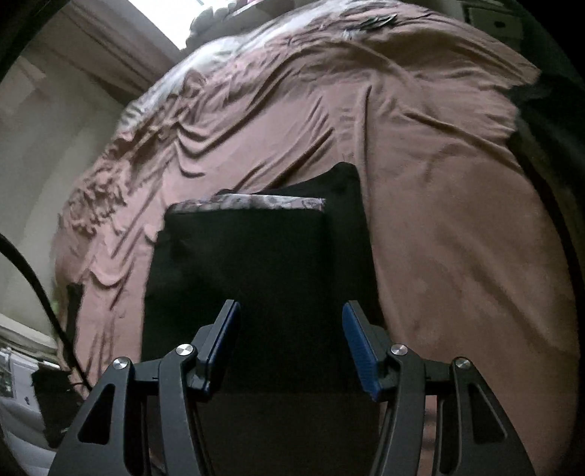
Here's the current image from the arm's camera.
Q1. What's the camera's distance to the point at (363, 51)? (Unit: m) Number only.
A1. 0.294

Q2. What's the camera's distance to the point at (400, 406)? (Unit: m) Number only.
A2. 0.048

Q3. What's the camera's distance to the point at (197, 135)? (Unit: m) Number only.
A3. 0.430

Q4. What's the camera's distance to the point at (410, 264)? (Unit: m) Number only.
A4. 0.155

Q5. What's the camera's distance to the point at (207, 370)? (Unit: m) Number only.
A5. 0.065

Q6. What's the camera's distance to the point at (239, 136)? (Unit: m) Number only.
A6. 0.352

